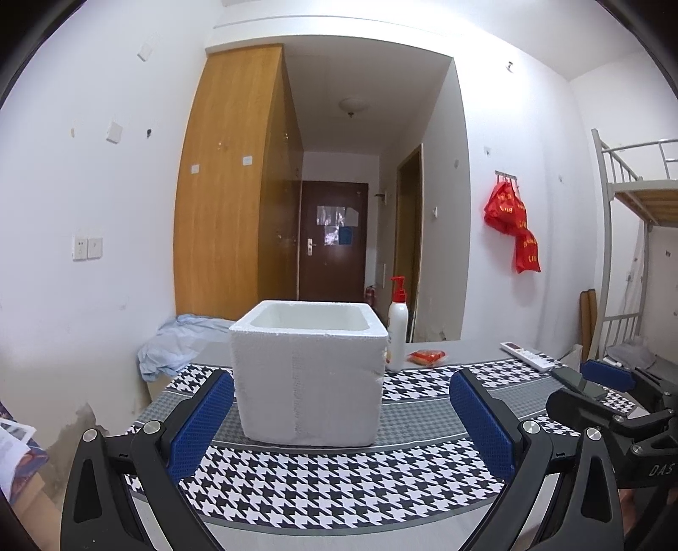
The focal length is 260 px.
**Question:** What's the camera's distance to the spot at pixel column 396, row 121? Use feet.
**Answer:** I'd estimate 8.2 ft.

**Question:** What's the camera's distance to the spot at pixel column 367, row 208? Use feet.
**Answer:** I'd estimate 12.9 ft.

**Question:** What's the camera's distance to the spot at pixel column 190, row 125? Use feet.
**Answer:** I'd estimate 4.1 ft.

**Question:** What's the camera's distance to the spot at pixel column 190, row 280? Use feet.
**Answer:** I'd estimate 4.8 ft.

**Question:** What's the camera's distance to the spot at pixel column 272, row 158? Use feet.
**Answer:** I'd estimate 5.2 ft.

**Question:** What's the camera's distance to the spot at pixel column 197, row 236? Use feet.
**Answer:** I'd estimate 4.6 ft.

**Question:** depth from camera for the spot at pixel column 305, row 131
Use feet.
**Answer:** Estimated at 9.7 ft.

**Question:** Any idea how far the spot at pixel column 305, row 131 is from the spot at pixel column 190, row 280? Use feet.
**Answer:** 8.6 ft

